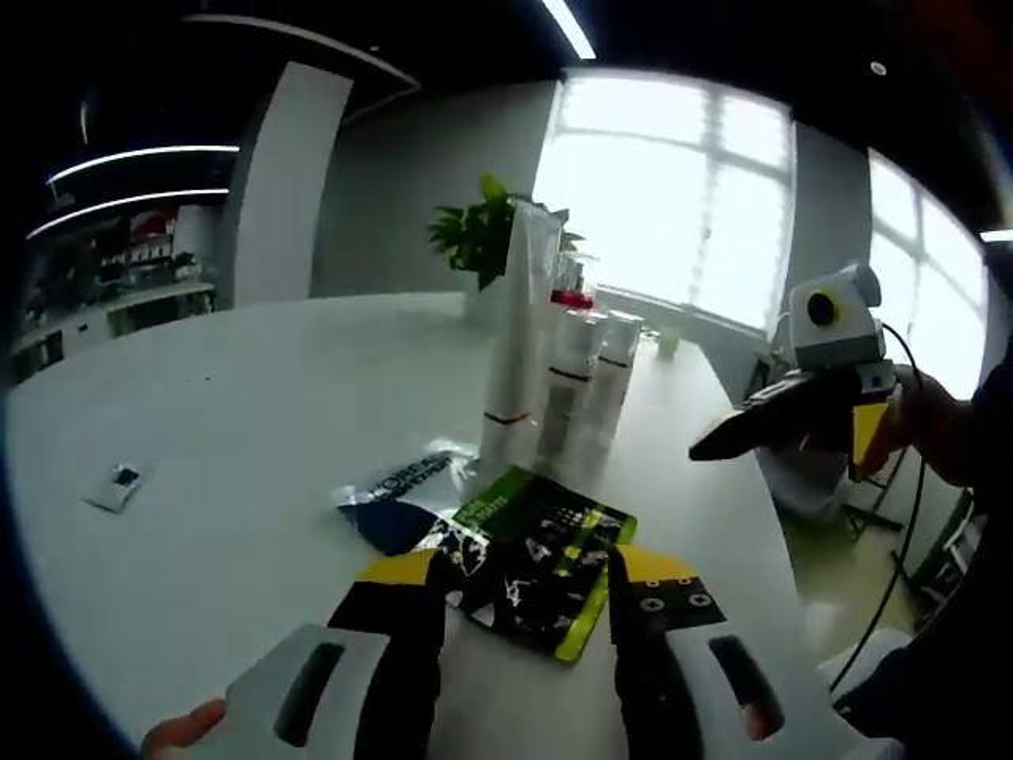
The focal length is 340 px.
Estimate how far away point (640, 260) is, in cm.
189.6
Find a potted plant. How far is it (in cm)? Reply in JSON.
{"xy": [472, 233], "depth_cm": 68.4}
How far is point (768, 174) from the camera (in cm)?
132.8
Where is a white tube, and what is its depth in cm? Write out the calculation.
Pixel: (518, 360)
Endpoints: (500, 331), (543, 337)
Span in the image = √((543 - 500)² + (337 - 331)²) = 43 px
Physical span ≈ 3.1 cm
Distance from the camera = focal length · physical span / span in the image = 340 · 3.1 / 43 = 24.5 cm
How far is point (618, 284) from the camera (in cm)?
199.7
